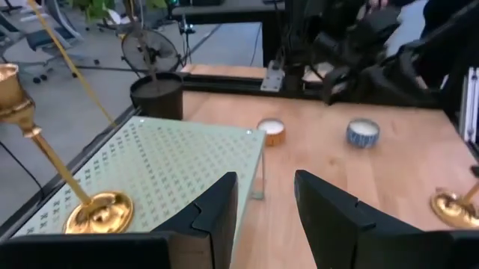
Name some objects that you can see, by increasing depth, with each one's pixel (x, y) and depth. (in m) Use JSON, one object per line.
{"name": "gold candle holder", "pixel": [105, 211], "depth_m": 0.235}
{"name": "light green perforated metal stand", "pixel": [163, 165], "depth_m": 0.298}
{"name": "gold candle holder", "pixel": [455, 210], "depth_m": 0.370}
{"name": "blue patterned candle bowl", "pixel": [361, 133], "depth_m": 0.470}
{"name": "green potted plant", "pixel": [158, 95], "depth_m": 0.512}
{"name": "black plant pot", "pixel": [165, 101], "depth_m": 0.524}
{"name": "black electric fan", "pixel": [163, 55], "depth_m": 2.419}
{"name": "office chair", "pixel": [66, 33], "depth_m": 2.818}

